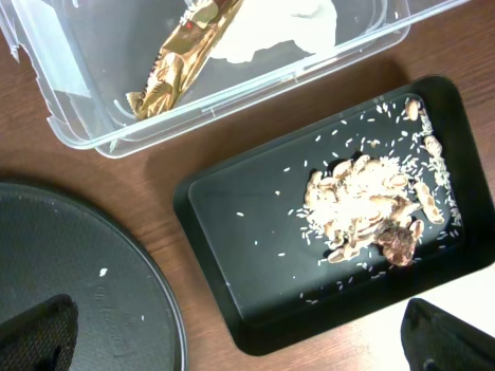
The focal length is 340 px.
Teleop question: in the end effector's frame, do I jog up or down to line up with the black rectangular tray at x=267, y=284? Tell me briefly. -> Move down.
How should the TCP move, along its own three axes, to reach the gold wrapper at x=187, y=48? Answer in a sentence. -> Move 4.2 centimeters to the left, 6.0 centimeters up and 23.4 centimeters forward.
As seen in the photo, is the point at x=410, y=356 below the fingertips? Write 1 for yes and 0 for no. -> 1.
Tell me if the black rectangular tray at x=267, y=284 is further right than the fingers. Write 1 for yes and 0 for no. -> 1
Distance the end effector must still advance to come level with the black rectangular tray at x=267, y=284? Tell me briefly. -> Close to 21.1 centimeters.
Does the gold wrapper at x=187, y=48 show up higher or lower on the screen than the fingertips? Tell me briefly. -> In the 2D image, the gold wrapper at x=187, y=48 appears higher than the fingertips.
